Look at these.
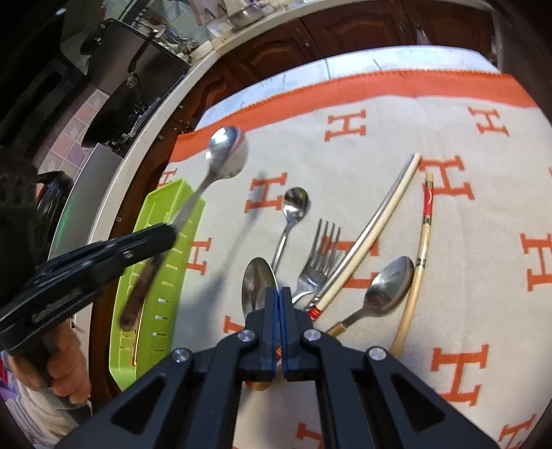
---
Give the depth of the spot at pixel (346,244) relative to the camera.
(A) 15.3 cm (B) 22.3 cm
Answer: A
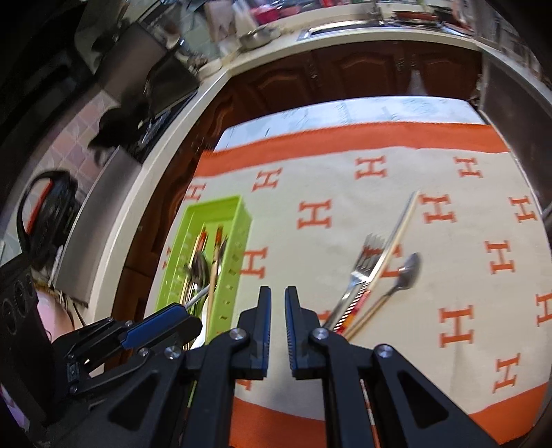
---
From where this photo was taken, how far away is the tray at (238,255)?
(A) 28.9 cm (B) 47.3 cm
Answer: A
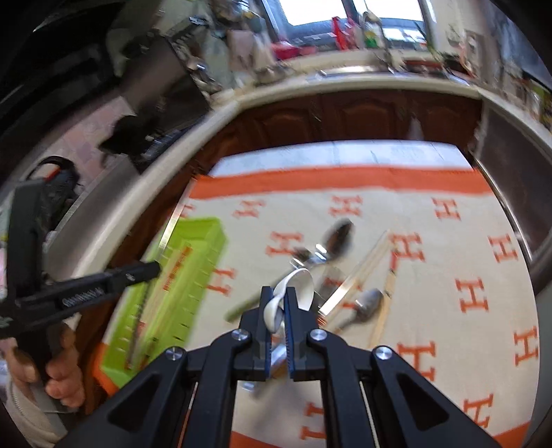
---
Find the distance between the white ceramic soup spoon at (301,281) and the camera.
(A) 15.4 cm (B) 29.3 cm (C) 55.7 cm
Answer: A
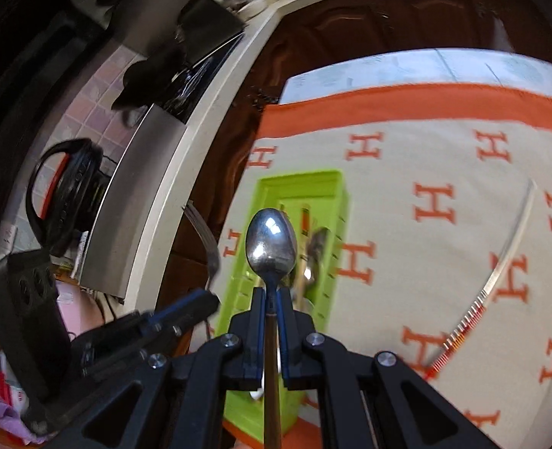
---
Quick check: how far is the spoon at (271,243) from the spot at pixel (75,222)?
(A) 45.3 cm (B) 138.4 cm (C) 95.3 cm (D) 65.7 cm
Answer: A
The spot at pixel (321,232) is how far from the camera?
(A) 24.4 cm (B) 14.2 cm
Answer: A
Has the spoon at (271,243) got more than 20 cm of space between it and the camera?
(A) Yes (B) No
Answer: B
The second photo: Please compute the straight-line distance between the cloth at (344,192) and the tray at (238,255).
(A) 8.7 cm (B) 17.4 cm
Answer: B
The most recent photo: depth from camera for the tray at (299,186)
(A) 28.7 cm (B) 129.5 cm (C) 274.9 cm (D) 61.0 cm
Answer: A
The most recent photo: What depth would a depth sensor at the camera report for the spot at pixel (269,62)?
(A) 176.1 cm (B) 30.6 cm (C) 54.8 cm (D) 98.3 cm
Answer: C
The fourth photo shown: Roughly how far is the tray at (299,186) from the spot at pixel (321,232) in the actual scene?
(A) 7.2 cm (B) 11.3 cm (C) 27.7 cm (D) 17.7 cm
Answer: A
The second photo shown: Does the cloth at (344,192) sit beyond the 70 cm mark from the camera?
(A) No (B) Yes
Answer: A
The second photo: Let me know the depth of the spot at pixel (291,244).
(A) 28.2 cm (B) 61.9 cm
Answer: A
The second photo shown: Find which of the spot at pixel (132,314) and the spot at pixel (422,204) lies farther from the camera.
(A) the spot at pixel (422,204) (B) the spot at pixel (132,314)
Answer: B
